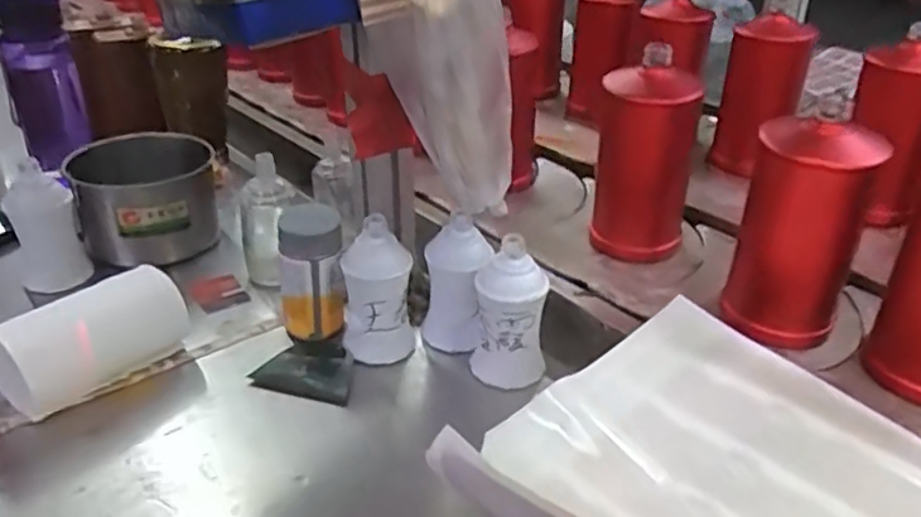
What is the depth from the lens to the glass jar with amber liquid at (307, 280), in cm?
62.4
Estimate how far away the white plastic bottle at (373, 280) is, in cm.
59.5
